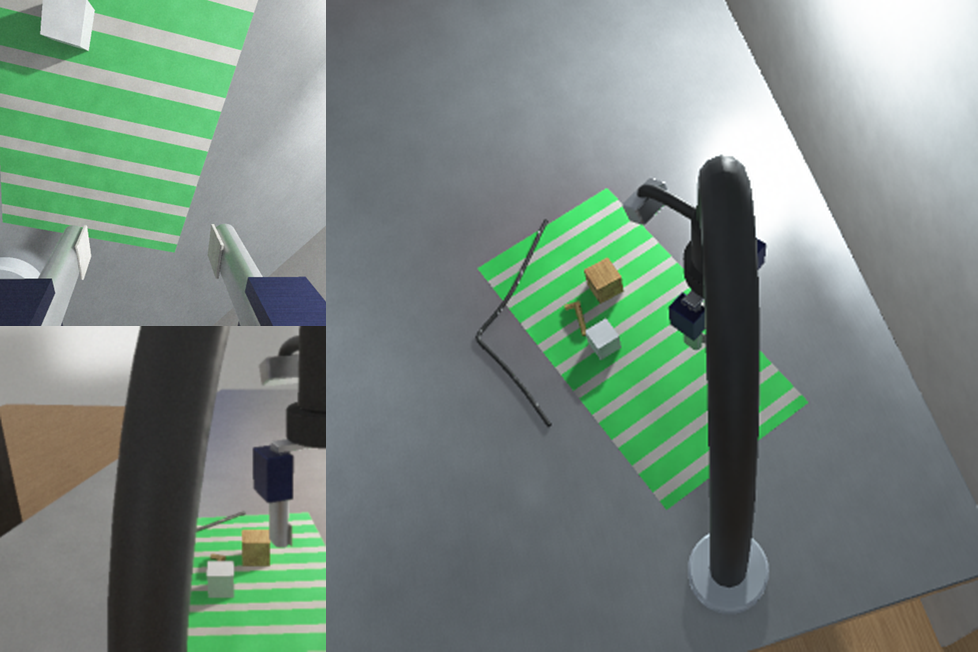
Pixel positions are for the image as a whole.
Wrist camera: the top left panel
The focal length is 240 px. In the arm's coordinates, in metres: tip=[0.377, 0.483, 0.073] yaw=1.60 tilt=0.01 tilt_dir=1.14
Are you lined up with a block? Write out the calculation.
Block: at (66, 18)
Going straight down, the gripper lands at: (147, 167)
Gap right in the picture ≈ -0.061 m
Gap up in the picture ≈ 0.135 m
Picture right, in the arm's axes = (cos(yaw), sin(yaw)) = (cos(1.60), sin(1.60)) = (-0.029, 1.000)
Picture up, in the arm's axes = (-sin(yaw), cos(yaw)) = (-1.000, -0.029)
Move = gap right × picture right + gap up × picture up = -0.061 × (-0.029, 1.000) + 0.135 × (-1.000, -0.029) = (-0.133, -0.065) m
Goal = tip + move = (0.377, 0.483) + (-0.133, -0.065) = (0.244, 0.418) m
Distance to move = √((-0.133)² + (-0.065)²) = 0.148 m
Lined up (within 0.02 m)? 0.148 ≥ 0.02, so no
